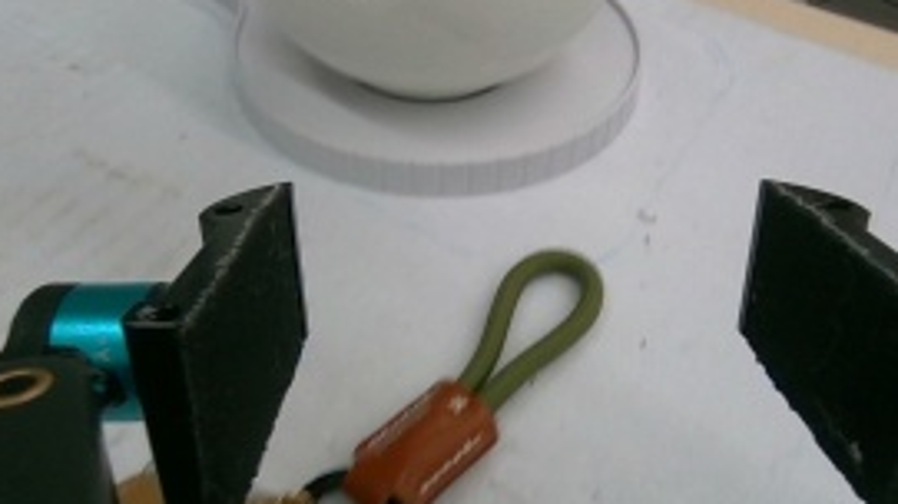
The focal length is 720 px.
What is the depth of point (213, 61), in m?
0.300
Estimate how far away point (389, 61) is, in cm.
23.3
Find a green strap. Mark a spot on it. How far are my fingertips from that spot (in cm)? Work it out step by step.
Where the fingertips would meet: pixel (522, 326), depth ≈ 11.2 cm
Green strap: pixel (551, 263), depth ≈ 22.9 cm
Forward = object depth - fingertip depth = 22.9 - 11.2 = 11.7 cm
Right of the fingertips ≈ 1.9 cm
Down from the fingertips ≈ -1.1 cm
Straight-line distance = √(forward² + right² + down²) = √(11.7² + 1.9² + (-1.1)²) = 11.9 cm
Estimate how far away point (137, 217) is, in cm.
23.9
